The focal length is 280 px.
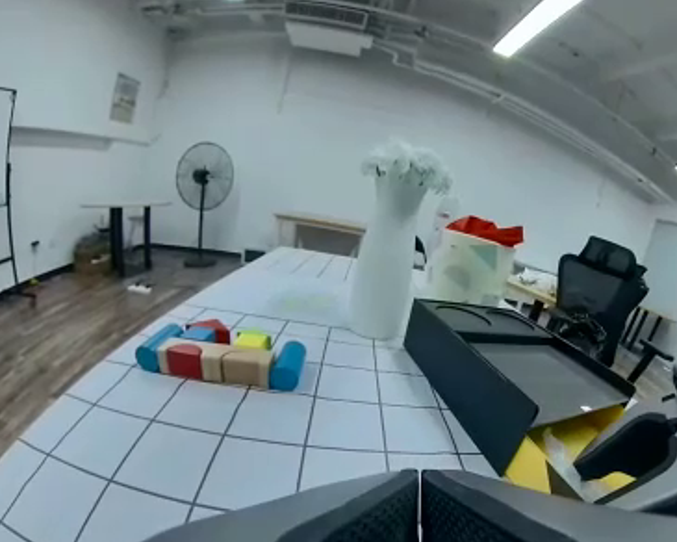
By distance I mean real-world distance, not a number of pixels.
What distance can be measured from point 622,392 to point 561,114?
445.9 centimetres

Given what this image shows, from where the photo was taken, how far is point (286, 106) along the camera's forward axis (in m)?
3.579

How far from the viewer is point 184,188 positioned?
339.7 cm

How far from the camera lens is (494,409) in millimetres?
197

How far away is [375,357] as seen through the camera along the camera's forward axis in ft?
1.212

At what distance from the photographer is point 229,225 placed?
12.625 feet

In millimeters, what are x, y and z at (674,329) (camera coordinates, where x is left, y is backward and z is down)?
(-4981, -2263, 591)

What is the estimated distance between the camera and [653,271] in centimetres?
293.6

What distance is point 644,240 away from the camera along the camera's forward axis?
322.9 centimetres

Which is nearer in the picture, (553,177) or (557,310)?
(557,310)

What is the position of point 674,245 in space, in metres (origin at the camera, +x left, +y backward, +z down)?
(-5.368, -2.631, -0.814)

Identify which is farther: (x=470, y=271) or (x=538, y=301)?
(x=538, y=301)

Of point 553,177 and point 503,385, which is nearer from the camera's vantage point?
point 503,385

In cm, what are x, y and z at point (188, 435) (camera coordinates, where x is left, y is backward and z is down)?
(13.2, -20.6, 12.7)

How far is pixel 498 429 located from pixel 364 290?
0.278 m

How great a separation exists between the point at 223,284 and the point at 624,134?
540.4 centimetres

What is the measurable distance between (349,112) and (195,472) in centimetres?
399.1

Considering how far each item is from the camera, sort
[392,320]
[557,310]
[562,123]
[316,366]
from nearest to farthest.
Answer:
[316,366]
[392,320]
[557,310]
[562,123]

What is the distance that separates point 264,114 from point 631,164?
210.81 inches

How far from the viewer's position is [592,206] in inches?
130.35

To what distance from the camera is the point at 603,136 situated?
2.886 metres

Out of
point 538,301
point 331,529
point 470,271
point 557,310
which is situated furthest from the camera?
point 538,301

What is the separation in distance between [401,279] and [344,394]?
0.661 ft
